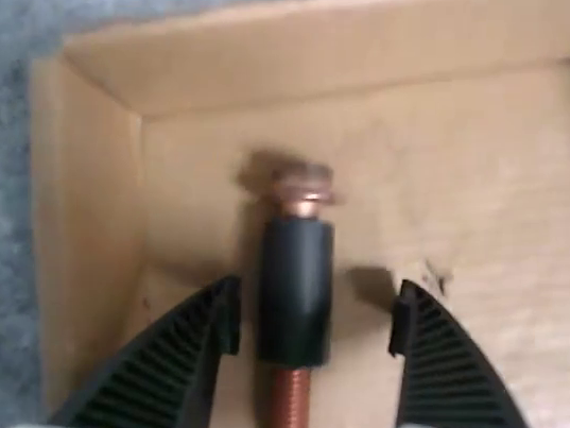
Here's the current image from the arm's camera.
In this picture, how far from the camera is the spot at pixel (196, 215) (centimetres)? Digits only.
12.8

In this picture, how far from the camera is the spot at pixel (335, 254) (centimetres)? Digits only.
12.7

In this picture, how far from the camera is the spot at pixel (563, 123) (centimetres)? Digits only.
13.3

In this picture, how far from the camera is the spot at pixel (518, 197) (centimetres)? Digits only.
13.0

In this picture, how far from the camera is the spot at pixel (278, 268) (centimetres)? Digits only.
11.6

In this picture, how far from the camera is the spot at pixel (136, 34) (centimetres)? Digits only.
9.4

